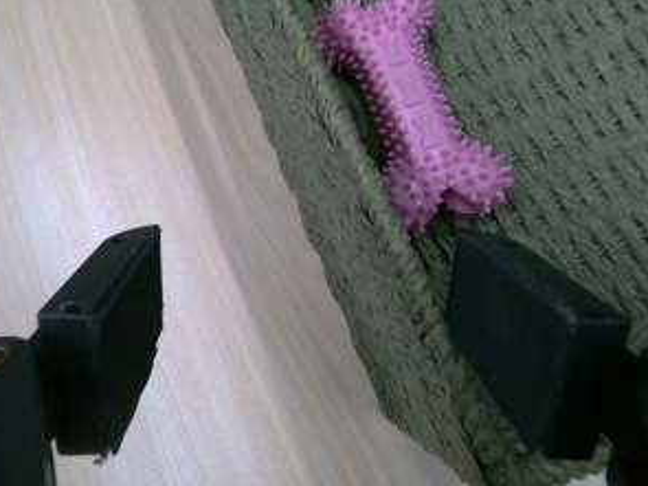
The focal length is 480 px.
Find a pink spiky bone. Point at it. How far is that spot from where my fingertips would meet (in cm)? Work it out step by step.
Where the fingertips would meet: pixel (296, 249), depth: about 11.2 cm
Pink spiky bone: pixel (444, 170), depth: about 19.8 cm
Forward = object depth - fingertip depth = 19.8 - 11.2 = 8.6 cm
Right of the fingertips: about 6.8 cm
Down from the fingertips: about -2.8 cm
Straight-line distance = sqrt(forward^2 + right^2 + down^2) = sqrt(8.6^2 + 6.8^2 + (-2.8)^2) = 11.3 cm
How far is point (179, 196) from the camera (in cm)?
24.2
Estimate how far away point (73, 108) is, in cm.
26.0
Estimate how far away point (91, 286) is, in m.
0.07
